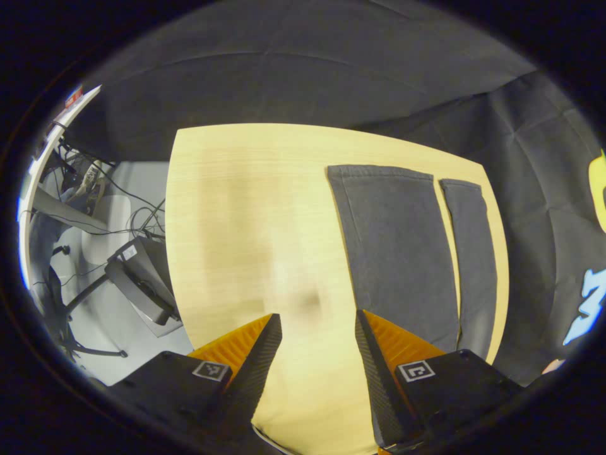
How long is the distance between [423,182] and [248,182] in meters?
0.31

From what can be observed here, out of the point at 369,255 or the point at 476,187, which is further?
the point at 476,187

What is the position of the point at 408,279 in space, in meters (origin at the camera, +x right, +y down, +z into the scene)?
(0.154, 0.086, 0.259)

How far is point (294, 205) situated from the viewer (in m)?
0.24

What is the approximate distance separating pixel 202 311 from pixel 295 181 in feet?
0.70

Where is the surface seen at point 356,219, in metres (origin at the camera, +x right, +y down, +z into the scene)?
(0.071, -0.012, 0.260)

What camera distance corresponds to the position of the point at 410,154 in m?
0.33

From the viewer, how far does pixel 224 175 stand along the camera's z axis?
0.23 metres

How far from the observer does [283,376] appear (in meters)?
0.19

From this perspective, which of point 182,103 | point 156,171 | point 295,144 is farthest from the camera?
point 156,171

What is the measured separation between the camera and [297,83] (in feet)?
1.94

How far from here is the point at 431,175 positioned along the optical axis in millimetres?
332

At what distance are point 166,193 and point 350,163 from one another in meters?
0.26

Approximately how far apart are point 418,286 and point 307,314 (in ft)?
0.59

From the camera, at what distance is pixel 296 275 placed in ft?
0.74

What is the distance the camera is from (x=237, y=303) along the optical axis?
205mm

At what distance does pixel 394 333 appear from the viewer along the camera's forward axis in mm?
97

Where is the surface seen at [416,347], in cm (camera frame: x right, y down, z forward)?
(6.0, 7.3, 7.7)

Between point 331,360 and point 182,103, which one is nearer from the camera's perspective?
point 331,360

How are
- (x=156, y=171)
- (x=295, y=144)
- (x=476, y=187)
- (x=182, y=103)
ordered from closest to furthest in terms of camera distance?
1. (x=295, y=144)
2. (x=476, y=187)
3. (x=182, y=103)
4. (x=156, y=171)

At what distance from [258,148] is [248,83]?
59.8cm

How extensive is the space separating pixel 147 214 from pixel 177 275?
1059 mm

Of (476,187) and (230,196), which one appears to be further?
(476,187)
